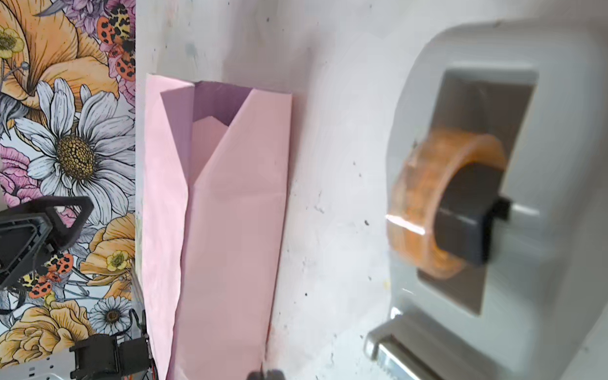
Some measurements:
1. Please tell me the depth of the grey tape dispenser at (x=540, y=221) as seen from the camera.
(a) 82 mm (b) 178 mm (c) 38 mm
a
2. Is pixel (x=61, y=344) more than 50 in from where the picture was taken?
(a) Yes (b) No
b
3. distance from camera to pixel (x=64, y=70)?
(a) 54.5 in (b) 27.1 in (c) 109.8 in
b
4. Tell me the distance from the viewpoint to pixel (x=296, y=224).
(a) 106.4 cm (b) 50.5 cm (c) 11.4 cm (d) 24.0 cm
d
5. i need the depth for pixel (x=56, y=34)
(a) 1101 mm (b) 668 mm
b
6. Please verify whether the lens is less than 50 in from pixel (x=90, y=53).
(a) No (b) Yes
b
